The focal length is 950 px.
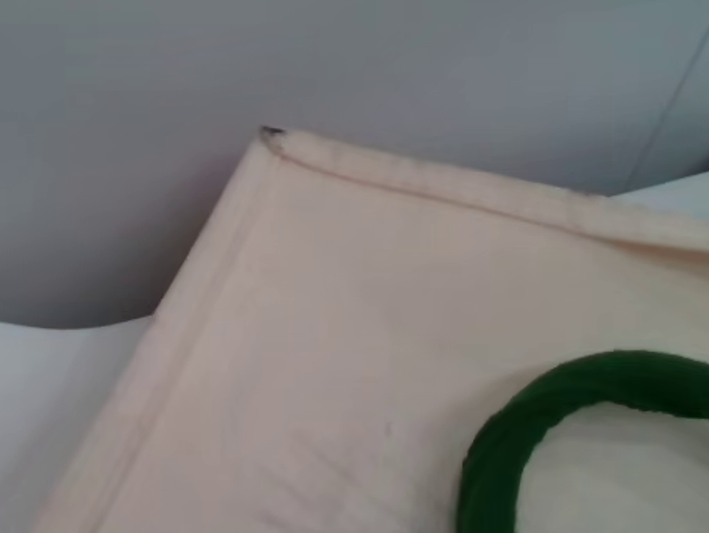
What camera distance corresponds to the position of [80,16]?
0.886ft

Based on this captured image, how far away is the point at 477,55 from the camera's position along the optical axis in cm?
32.9

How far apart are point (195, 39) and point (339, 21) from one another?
0.147 feet

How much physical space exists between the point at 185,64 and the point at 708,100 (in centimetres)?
21.5

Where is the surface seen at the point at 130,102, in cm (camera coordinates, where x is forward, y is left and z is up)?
(30.0, 7.0, 5.1)

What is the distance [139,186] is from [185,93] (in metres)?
0.041

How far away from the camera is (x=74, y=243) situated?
1.098 feet

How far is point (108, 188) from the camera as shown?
1.059 ft

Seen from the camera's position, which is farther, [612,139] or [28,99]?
[612,139]

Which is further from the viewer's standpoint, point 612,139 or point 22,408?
point 612,139

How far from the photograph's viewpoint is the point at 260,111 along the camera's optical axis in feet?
1.045

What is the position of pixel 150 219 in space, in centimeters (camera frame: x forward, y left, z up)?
(33.9, 7.2, 1.7)

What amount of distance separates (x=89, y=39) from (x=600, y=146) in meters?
0.209

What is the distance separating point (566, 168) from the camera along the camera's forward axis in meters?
0.393

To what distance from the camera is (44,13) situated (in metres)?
0.266

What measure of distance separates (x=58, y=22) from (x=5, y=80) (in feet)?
0.083

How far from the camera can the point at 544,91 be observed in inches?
13.95

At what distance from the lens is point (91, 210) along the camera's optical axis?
1.073ft

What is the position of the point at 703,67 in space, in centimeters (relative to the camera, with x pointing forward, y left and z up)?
(37.3, -13.4, 7.6)

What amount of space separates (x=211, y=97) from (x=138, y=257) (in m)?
0.074
